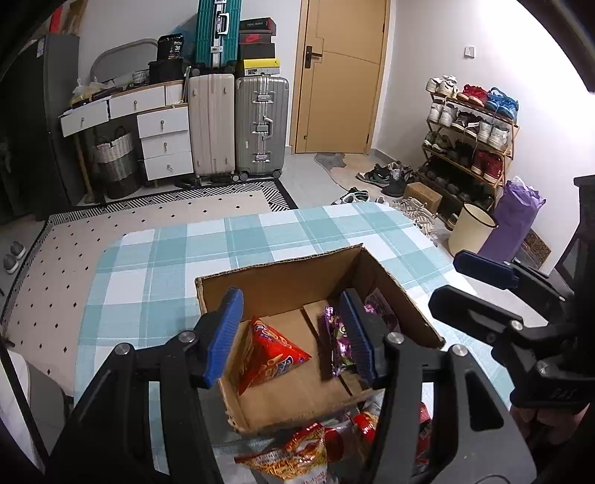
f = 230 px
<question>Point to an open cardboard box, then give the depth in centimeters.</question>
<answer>283,279, 25.7 cm</answer>
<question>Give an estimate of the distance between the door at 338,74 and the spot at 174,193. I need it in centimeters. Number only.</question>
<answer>180.0</answer>
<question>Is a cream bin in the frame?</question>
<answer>yes</answer>
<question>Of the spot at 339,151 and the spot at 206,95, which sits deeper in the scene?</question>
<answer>spot at 339,151</answer>
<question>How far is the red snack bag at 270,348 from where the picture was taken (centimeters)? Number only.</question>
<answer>19.5</answer>
